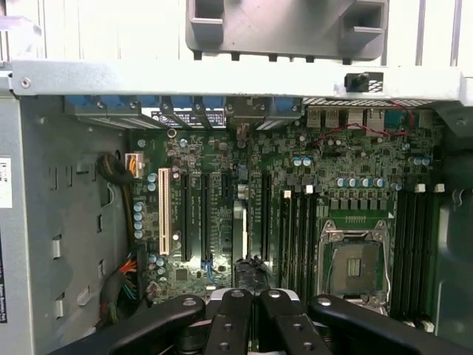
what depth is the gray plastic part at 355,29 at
0.267 m
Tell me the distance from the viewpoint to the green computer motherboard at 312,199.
0.297 m
